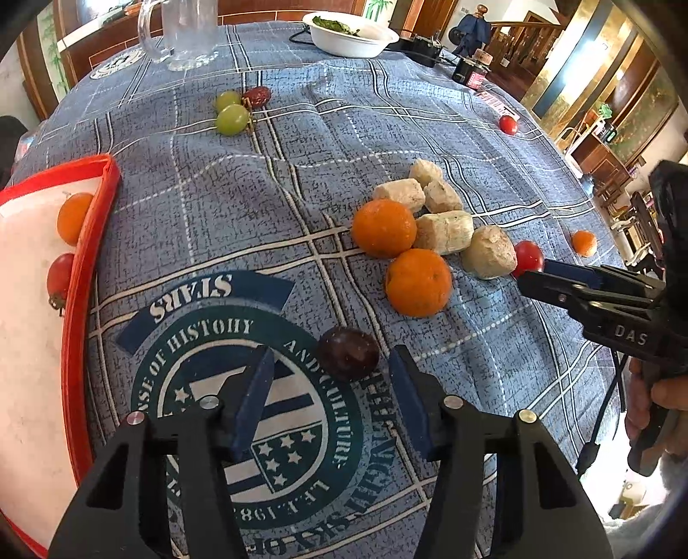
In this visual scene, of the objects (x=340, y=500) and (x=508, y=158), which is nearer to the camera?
(x=340, y=500)

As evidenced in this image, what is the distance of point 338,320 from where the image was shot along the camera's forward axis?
0.442ft

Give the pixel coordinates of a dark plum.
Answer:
[348,353]

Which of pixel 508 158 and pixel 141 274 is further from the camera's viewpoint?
pixel 508 158

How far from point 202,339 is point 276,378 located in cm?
4.2

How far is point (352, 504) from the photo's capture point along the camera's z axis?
99 millimetres

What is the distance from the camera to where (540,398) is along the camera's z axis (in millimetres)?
135

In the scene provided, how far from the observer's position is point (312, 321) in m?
0.132

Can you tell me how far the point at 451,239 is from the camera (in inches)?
5.78

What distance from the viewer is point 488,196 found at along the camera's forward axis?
8.05 inches

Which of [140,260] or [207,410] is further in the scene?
[140,260]

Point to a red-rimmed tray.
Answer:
(86, 241)

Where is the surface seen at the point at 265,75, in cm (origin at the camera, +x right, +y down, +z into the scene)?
(-6.5, -20.4, 19.6)

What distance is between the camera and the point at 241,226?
0.149 m

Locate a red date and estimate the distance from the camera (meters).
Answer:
(258, 96), 0.191 meters

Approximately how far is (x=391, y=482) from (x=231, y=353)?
0.350 feet

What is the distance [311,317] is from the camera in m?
0.133

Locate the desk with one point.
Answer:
(387, 142)

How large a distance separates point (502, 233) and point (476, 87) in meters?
0.420

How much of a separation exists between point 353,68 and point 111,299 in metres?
0.323

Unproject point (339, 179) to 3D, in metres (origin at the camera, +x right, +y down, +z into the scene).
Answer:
(0.006, -0.072, 0.178)
